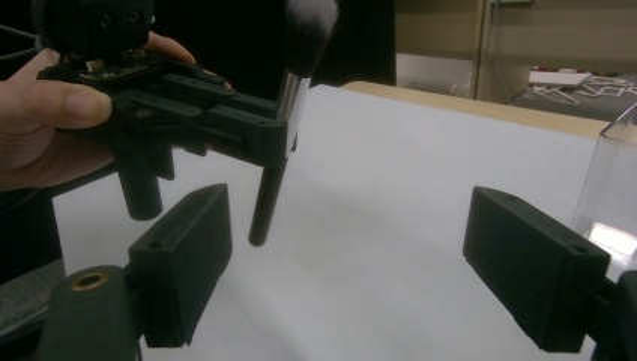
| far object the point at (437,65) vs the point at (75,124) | The point at (437,65). |
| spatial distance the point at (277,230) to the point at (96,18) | 8.5 in. |
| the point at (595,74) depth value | 80.2 in. |
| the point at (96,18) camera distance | 6.5 in. |
